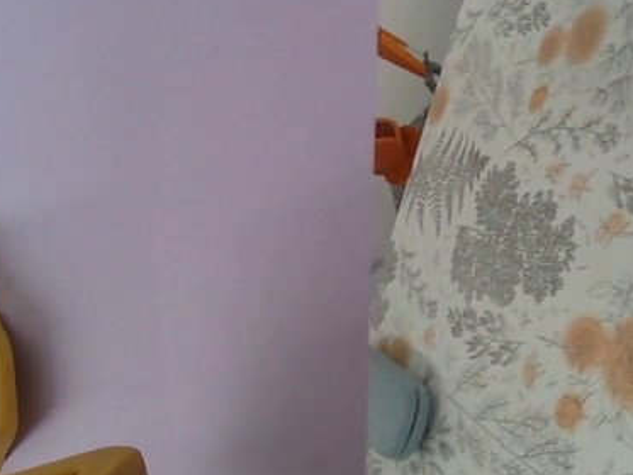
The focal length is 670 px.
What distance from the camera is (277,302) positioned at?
4.08 inches

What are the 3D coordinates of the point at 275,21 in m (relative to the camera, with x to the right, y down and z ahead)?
(-0.006, -0.032, 0.101)

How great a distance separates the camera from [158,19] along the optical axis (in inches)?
4.53

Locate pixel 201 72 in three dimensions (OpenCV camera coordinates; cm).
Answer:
(-1.8, -2.7, 11.0)

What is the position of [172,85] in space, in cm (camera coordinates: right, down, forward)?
(-2.3, -2.5, 11.4)

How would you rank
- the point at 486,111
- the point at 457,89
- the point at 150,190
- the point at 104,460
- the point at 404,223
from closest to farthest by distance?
the point at 104,460, the point at 150,190, the point at 486,111, the point at 457,89, the point at 404,223

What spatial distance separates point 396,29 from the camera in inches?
27.65

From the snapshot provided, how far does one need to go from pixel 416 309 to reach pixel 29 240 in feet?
1.53

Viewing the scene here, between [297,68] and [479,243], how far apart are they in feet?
1.36

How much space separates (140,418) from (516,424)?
328mm

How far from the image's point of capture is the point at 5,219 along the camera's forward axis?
13.8 centimetres

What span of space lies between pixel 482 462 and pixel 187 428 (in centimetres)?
35.3

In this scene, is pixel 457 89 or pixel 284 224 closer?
pixel 284 224

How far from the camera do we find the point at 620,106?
372 mm

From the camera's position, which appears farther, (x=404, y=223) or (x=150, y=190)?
(x=404, y=223)

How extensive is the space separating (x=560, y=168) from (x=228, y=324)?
0.35 m

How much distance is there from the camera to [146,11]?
117 mm

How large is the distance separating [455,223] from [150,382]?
17.53 inches

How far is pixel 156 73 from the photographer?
0.12m

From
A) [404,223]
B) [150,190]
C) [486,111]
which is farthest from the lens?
[404,223]

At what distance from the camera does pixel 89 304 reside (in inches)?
4.90

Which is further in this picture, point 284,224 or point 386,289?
point 386,289

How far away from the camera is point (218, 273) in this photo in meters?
0.11
